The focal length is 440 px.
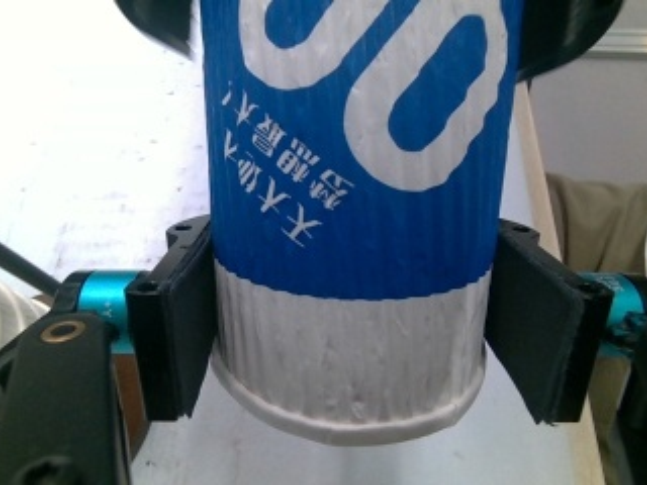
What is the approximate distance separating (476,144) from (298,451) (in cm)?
16.7

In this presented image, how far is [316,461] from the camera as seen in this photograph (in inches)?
7.44

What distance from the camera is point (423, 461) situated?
0.610ft

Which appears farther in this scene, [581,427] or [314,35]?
[581,427]

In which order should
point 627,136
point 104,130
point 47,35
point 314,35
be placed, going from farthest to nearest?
point 627,136
point 47,35
point 104,130
point 314,35

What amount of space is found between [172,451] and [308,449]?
62 mm

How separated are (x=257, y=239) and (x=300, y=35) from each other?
3.2 centimetres

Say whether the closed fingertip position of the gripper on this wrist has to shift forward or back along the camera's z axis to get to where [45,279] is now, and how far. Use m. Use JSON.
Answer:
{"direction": "forward", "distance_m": 0.042}

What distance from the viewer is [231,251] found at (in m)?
0.080

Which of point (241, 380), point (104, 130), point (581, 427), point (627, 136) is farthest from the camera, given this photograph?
point (627, 136)

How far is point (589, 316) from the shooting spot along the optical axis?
0.067 m

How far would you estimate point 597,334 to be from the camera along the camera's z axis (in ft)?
0.223

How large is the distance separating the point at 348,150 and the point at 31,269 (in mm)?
138

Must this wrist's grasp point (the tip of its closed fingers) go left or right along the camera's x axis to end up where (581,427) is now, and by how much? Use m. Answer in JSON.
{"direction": "right", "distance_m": 0.103}

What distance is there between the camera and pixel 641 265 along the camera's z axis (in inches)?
11.98

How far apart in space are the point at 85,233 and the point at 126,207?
1.08 inches

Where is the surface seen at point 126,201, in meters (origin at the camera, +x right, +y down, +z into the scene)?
(-0.119, -0.025, 0.260)

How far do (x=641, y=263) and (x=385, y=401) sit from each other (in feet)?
1.002

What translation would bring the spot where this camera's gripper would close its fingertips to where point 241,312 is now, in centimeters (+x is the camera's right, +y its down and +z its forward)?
(-2.1, 0.6, -3.2)

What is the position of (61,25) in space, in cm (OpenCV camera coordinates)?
(-21.2, -17.6, 34.5)

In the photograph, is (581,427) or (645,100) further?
(645,100)

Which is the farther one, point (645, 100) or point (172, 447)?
point (645, 100)

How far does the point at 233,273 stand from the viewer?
81 millimetres

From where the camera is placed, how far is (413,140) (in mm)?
65

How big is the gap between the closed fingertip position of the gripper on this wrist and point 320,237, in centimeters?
4.4

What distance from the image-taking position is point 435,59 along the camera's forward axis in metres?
0.061

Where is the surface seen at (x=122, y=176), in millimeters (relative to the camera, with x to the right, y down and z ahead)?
(-125, -41, 268)
